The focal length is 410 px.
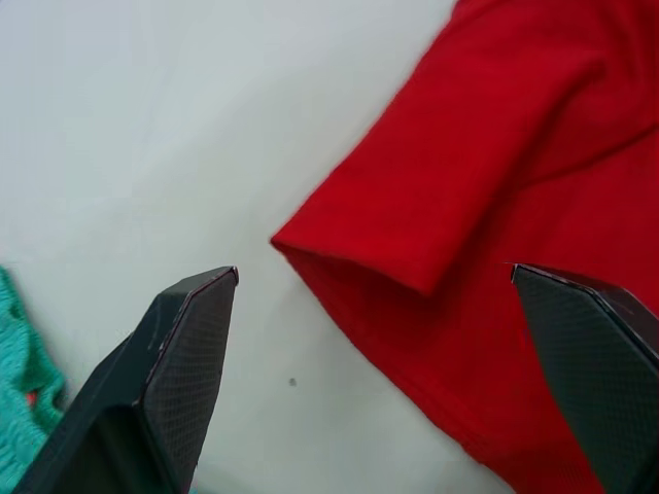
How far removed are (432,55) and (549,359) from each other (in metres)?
0.135

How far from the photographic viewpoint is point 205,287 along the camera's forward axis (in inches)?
3.14

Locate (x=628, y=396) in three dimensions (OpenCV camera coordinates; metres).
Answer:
(0.047, 0.024, 0.063)

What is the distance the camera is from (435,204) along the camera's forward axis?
126 mm

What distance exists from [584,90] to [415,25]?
0.251 feet

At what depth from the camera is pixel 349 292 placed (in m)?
0.146

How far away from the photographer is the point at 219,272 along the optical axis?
0.307 feet

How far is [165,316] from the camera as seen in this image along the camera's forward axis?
68 millimetres

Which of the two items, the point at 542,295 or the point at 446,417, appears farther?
the point at 446,417

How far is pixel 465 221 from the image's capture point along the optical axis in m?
0.121

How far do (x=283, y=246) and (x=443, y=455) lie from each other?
0.087 metres

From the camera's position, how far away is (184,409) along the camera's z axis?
0.220 feet

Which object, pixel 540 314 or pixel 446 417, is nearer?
pixel 540 314

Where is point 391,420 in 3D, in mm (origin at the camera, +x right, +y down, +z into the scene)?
(21, 60, 139)

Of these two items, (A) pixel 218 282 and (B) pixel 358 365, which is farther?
(B) pixel 358 365

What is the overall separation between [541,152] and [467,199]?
4.5 centimetres

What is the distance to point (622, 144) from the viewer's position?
0.137 meters

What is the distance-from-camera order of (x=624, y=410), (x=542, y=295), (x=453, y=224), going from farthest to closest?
(x=453, y=224) → (x=542, y=295) → (x=624, y=410)

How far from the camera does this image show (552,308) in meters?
0.084

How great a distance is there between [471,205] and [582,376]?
0.062m

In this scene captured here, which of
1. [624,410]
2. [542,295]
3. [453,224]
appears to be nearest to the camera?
[624,410]

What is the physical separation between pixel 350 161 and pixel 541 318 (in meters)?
0.089

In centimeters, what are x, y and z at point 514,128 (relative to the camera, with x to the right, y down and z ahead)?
(6.5, -4.2, 14.2)
